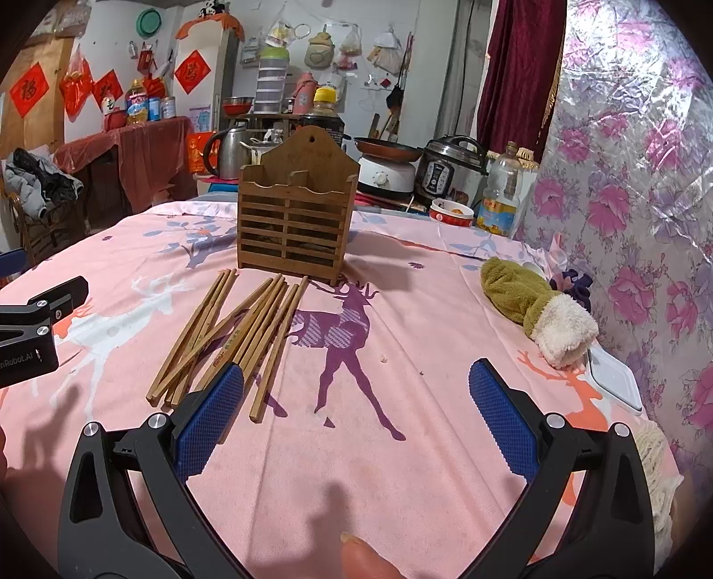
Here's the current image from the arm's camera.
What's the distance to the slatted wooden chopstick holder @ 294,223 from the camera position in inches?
12.8
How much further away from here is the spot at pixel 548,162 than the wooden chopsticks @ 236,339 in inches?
11.9
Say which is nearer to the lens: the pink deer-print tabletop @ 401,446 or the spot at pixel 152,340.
pink deer-print tabletop @ 401,446
